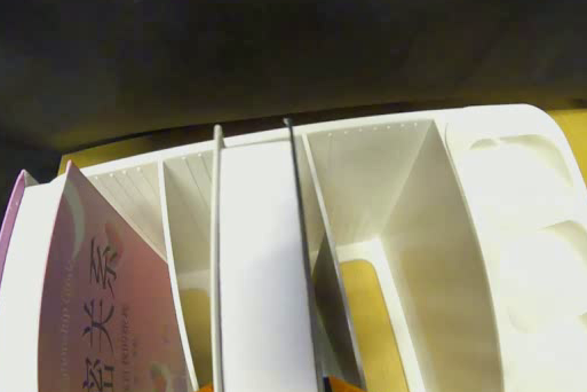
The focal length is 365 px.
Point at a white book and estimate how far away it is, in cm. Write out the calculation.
Position in the image: (262, 319)
Edge pixels: (213, 340), (314, 332)
Span in the image = √((314 − 213)² + (340 − 332)²) = 101 px
Physical span ≈ 3.3 cm
Depth = focal length × physical span ÷ span in the image = 365 × 3.3 ÷ 101 = 11.9 cm
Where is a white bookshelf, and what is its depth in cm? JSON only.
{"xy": [521, 261], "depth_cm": 20.4}
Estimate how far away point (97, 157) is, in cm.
39.5
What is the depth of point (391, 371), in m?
0.320
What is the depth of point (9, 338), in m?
0.095
